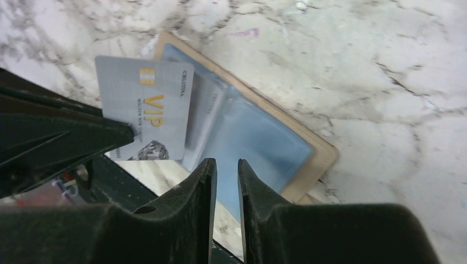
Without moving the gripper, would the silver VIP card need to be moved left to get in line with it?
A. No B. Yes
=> A.
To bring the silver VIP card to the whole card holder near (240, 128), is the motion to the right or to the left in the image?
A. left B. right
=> B.
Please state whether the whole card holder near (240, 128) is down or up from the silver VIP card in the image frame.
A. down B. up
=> A.
